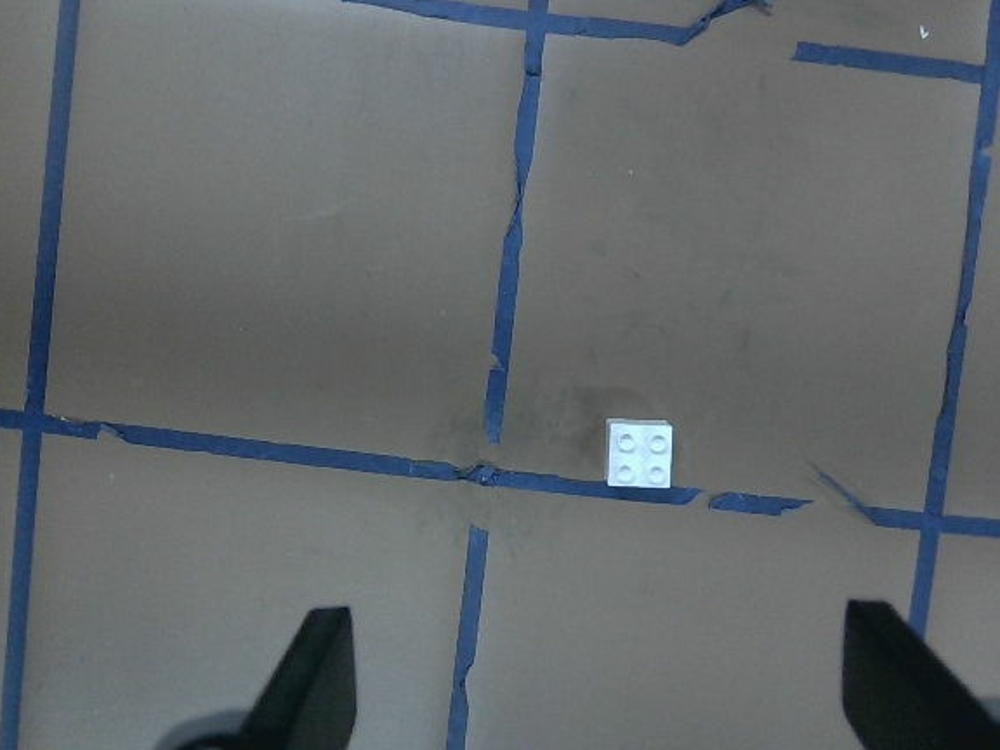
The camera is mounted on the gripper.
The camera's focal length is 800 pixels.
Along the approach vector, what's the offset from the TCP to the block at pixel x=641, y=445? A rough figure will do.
0.25 m in the pointing direction.
